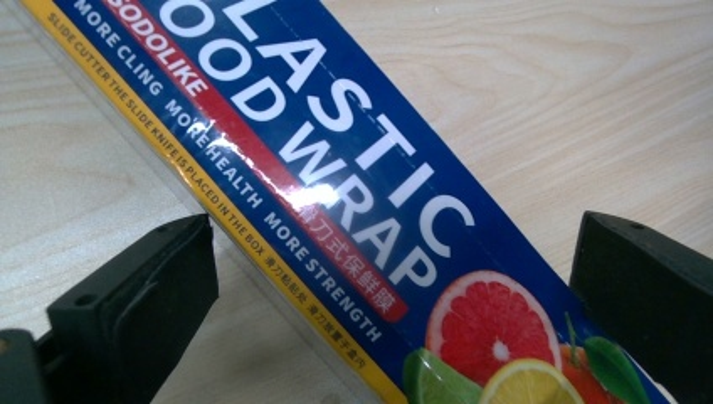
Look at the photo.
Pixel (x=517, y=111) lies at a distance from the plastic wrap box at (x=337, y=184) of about 12.2 cm.
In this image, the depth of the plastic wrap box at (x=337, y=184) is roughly 7.3 cm.
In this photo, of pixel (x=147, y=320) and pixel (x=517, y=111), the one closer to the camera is pixel (x=147, y=320).
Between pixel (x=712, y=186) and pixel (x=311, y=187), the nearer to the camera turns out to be pixel (x=311, y=187).
